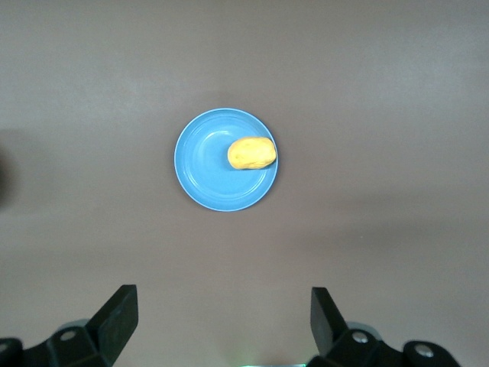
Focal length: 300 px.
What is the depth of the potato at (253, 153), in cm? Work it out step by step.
Actual size ≈ 9.0 cm
Edges: (228, 153), (276, 153)
Size in pixels = 276 − 228 = 48 px
Distance from the camera = focal length × actual size / size in pixels = 300 × 9.0 / 48 = 56.2 cm
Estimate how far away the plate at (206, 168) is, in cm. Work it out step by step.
Actual size ≈ 20.1 cm
Edges: (226, 108), (226, 211)
Size in pixels = 211 − 108 = 103 px
Distance from the camera = focal length × actual size / size in pixels = 300 × 20.1 / 103 = 58.5 cm
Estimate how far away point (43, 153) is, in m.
0.595
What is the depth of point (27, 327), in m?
0.662
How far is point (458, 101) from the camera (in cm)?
56.7
